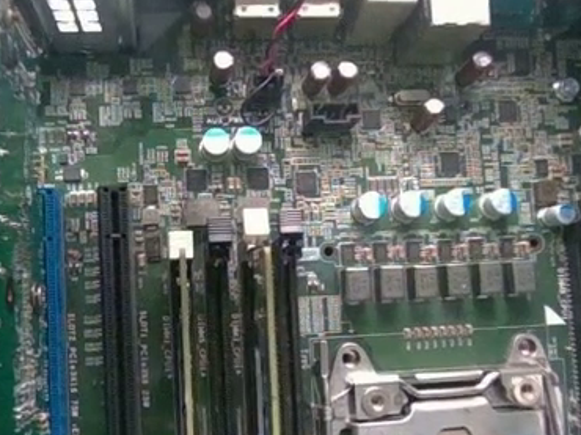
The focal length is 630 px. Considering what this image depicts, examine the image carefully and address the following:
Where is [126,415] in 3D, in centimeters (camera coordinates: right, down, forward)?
(-4.6, 5.6, 16.8)

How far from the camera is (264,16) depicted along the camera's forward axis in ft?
0.60

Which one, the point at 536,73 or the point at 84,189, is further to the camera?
the point at 536,73

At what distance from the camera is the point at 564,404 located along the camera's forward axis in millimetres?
196

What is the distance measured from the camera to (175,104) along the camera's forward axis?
18.9 cm

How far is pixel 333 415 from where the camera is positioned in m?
0.18

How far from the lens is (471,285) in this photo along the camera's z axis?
0.642 feet

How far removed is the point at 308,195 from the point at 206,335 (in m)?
0.05

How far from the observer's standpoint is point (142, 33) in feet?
0.63

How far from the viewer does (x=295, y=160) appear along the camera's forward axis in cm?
19.3

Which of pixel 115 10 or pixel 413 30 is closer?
pixel 115 10

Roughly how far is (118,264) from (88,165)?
0.03 m

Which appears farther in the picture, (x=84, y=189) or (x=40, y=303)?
(x=84, y=189)

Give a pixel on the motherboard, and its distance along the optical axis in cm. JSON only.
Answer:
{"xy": [426, 164], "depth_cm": 20.1}

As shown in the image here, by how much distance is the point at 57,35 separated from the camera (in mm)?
174

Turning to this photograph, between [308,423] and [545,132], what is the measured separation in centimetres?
12.0

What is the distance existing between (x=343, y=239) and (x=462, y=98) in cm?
6.1

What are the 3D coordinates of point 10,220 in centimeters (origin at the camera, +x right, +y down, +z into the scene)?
(-6.2, 0.1, 13.2)
